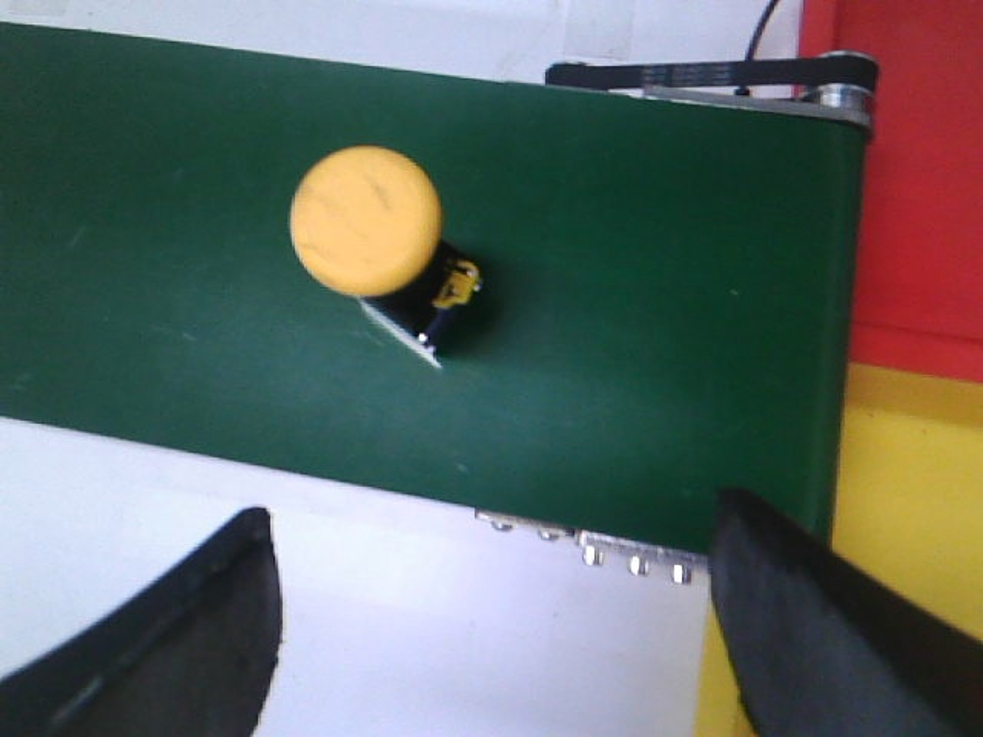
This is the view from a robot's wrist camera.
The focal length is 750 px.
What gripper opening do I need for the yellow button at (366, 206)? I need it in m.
I'd put it at 0.034 meters.
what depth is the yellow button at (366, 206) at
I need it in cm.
It's about 17.1 centimeters away.
